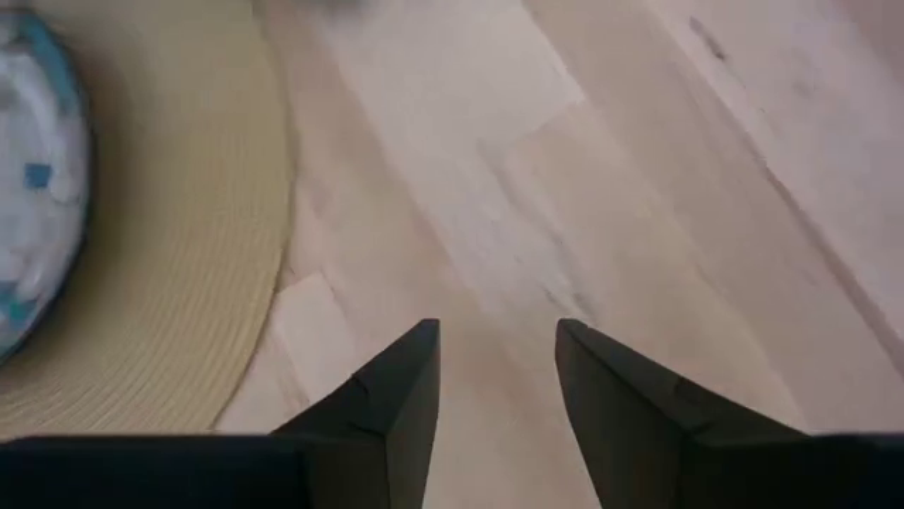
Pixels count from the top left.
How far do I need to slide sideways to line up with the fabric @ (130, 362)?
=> Left 17 cm.
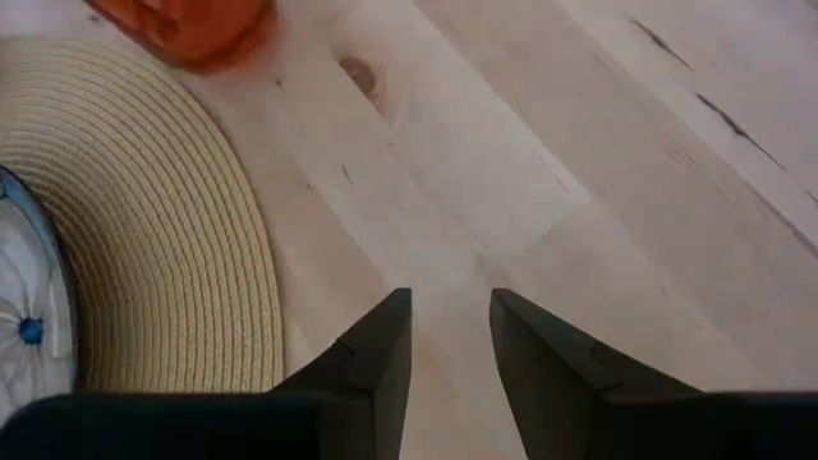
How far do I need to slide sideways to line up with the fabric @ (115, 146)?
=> Left 17 cm.
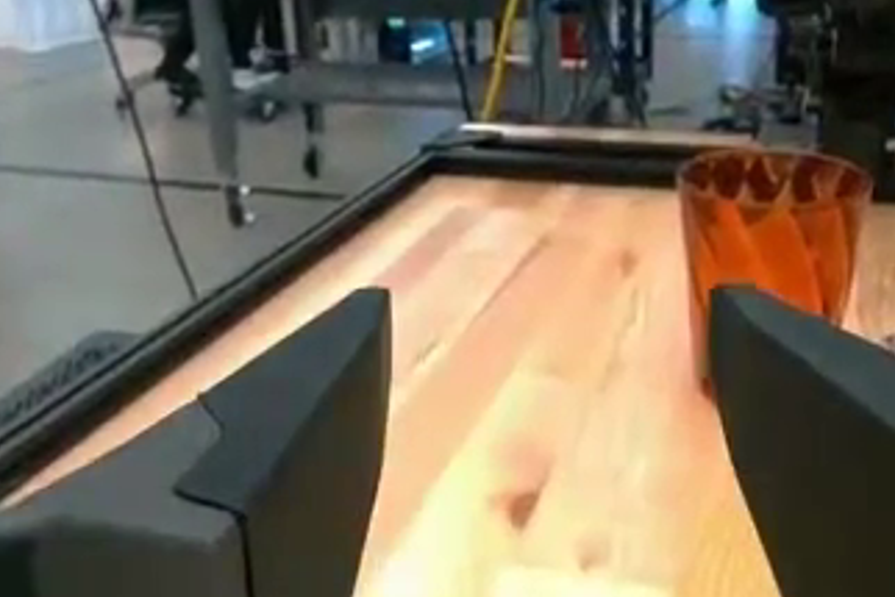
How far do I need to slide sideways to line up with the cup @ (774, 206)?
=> Right 12 cm.
